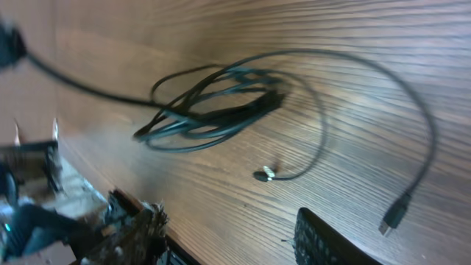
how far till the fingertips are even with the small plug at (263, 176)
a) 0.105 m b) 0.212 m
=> b
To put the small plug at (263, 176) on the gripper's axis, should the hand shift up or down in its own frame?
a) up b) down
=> b
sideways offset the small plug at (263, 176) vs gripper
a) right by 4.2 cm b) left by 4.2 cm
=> a
